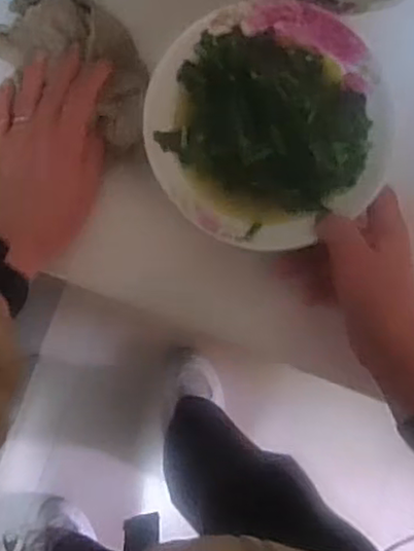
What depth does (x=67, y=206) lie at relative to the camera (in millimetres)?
490

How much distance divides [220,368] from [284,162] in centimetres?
87.9

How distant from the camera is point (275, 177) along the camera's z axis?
20.00 inches

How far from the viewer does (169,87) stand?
0.51m

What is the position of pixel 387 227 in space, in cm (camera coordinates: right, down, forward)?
(12.4, -3.3, 49.5)

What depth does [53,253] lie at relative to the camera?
486mm

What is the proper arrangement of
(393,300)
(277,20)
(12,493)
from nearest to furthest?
(393,300) → (277,20) → (12,493)

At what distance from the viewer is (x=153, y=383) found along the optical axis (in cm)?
135.8

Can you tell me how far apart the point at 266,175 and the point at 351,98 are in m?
0.09

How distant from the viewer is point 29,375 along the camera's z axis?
127.7cm

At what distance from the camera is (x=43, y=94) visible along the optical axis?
1.638 ft

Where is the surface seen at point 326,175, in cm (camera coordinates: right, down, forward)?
(8.6, -7.2, 50.9)

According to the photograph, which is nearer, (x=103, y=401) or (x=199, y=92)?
(x=199, y=92)

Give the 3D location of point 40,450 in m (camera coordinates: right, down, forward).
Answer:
(-0.319, 0.336, 1.330)

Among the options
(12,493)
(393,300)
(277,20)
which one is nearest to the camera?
(393,300)

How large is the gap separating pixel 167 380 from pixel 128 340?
0.11 metres

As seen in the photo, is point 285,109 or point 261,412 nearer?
point 285,109

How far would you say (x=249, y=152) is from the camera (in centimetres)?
50.4

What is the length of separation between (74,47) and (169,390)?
932 mm

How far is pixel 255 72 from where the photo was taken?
0.50 metres

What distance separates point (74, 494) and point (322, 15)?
109.1 cm

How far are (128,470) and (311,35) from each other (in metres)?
1.04
